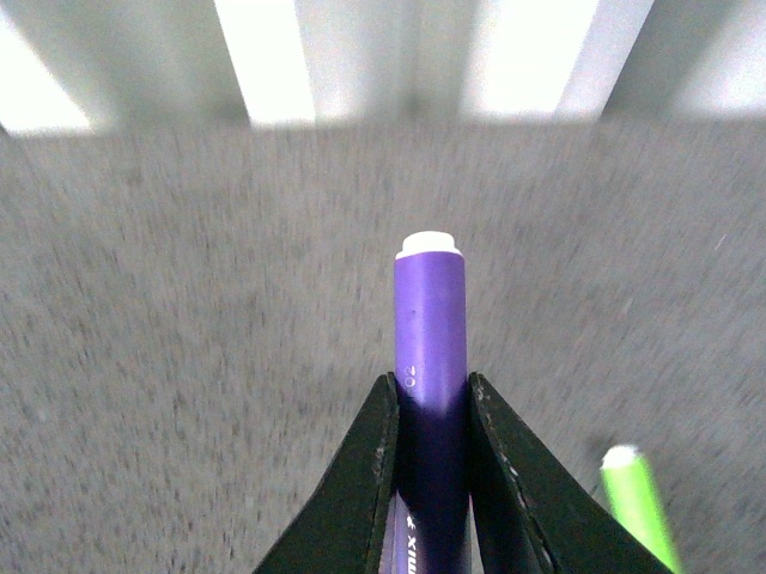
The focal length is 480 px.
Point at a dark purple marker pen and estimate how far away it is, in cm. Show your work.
Position in the image: (429, 268)
Edges: (400, 403), (466, 402)
Apparent size = sqrt((466 - 400)^2 + (403 - 402)^2) = 66 px
True size: about 1.2 cm
Depth = focal length * true size / apparent size = 480 * 1.2 / 66 = 8.7 cm
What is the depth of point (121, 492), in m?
0.187
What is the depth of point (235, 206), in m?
0.264
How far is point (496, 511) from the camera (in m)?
0.072
